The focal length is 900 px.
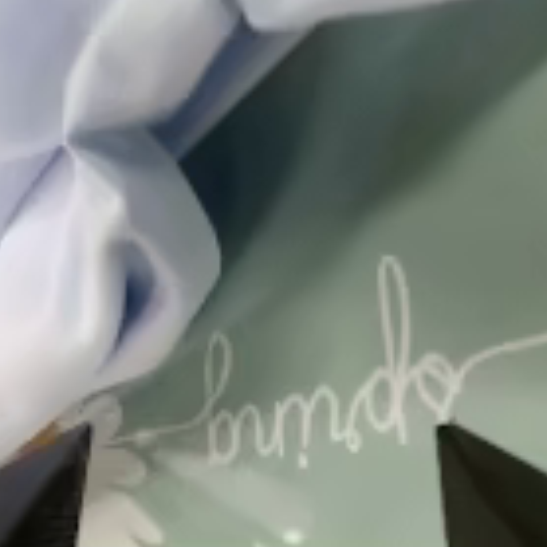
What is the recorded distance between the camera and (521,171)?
182 millimetres

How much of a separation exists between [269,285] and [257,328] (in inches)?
0.60

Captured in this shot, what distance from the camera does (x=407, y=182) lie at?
0.20 m

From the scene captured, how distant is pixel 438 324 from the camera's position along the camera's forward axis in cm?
20.8

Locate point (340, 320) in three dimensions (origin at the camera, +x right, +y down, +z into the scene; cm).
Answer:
(1.7, 1.2, 22.7)

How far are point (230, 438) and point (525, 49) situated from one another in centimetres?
14.8

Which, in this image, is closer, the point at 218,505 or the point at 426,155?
the point at 426,155

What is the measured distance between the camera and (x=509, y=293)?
0.19 m

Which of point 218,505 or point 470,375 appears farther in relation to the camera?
point 218,505

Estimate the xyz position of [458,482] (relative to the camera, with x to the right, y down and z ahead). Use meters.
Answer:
(0.037, 0.042, 0.180)

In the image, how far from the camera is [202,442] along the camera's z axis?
281 millimetres

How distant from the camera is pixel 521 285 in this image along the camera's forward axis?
19.1 centimetres

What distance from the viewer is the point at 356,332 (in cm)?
22.5

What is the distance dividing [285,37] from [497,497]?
0.366ft

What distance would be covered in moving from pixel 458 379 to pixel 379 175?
0.166 ft

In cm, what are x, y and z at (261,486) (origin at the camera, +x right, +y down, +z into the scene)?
(-0.4, 6.3, 26.9)

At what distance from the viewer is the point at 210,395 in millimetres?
271

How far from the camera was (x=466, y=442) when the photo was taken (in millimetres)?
184

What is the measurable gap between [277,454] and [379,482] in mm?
35

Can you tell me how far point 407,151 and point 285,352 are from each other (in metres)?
0.07
